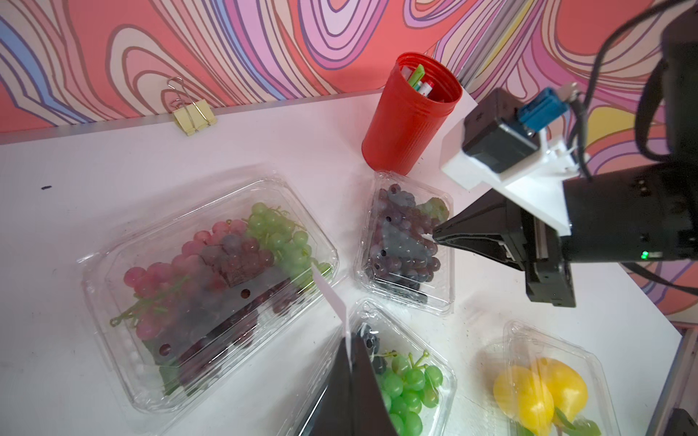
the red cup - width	9.8cm
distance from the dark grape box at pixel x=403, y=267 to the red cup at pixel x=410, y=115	20.1cm
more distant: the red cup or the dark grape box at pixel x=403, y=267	the red cup
